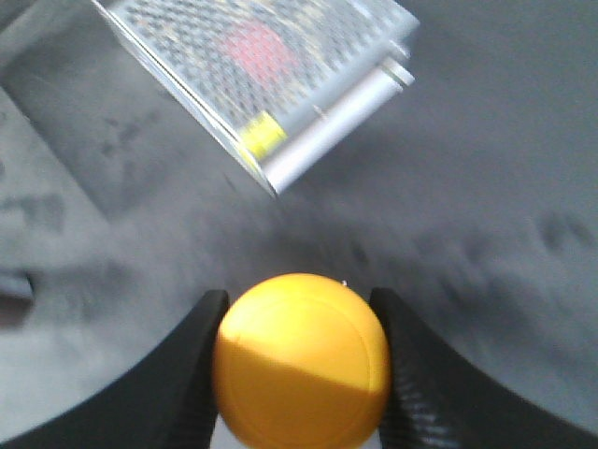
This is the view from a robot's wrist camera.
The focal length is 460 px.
**how far behind the spot at (397, 270), depth-wise, is the spot at (81, 46)? Use a full sentence.**
The spot at (81, 46) is more remote from the camera than the spot at (397, 270) by 6.7 cm.

**Guess how far the spot at (60, 96) is from the lens. Use a full sentence.**
Measured from the camera, the spot at (60, 96) is 28.2 cm away.

**what is distance of the spot at (443, 157) to the camera
Use a full sentence.**
From where the picture was taken, the spot at (443, 157) is about 24.7 cm away.

**Distance of the spot at (375, 235) from the lens? Use a full sentence.**
Seen from the camera, the spot at (375, 235) lies at a depth of 23.5 cm.

**Find the depth of the spot at (169, 74). Use a full sentence.**
In camera coordinates, the spot at (169, 74) has a depth of 23.5 cm.

